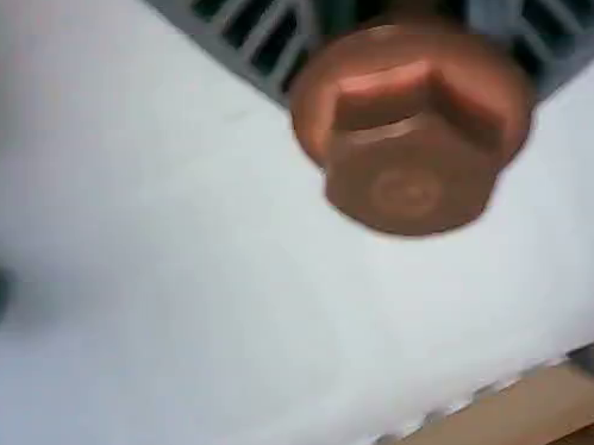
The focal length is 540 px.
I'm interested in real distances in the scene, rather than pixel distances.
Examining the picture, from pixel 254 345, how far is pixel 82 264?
0.11m

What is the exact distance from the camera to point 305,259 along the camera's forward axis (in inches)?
11.95

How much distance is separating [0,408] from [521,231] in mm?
306

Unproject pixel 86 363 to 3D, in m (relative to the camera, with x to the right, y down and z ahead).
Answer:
(-0.118, 0.079, 0.296)

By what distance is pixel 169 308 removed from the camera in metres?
0.30

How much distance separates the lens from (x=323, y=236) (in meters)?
0.30

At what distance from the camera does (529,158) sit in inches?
12.16

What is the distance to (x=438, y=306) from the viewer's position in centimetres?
30.3

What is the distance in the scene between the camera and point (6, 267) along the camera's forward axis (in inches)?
11.79

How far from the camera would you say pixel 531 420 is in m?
0.29

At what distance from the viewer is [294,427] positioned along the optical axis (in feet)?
0.97

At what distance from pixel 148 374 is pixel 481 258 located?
19.5 cm

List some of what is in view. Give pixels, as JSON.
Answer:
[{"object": "copper bolt", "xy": [407, 138]}]

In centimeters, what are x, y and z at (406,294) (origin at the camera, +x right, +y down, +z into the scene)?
(6.0, 4.0, 30.3)

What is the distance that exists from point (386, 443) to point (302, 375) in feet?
0.18
